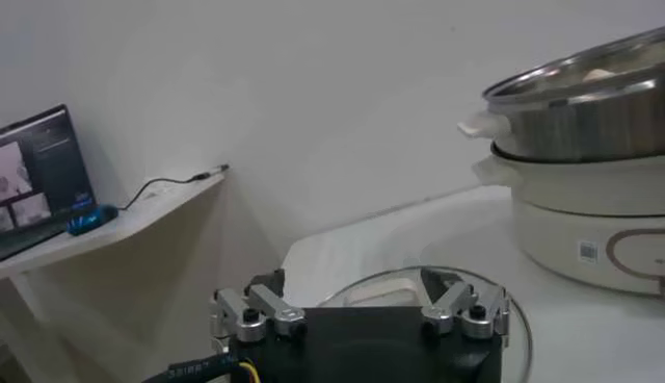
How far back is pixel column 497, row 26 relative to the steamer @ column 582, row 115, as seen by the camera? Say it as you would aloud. thirty-five centimetres
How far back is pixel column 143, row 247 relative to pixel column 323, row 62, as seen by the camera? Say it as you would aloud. sixteen centimetres
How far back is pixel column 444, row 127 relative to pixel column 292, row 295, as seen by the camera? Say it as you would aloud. fourteen centimetres
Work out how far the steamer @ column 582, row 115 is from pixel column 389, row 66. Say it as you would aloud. forty-four centimetres
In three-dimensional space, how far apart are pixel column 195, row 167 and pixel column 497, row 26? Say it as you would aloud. sixty-nine centimetres
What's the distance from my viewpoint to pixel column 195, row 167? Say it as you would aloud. seventy-eight centimetres
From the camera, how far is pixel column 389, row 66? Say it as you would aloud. sixty-eight centimetres
